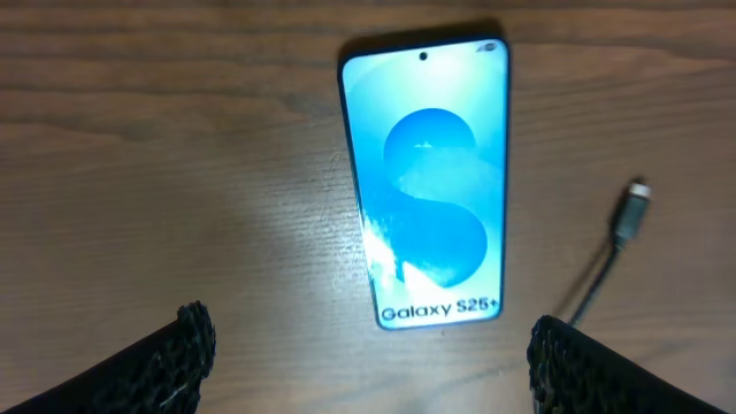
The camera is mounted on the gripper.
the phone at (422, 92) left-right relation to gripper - right
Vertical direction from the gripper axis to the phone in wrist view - up
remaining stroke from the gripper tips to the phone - 4.0 inches
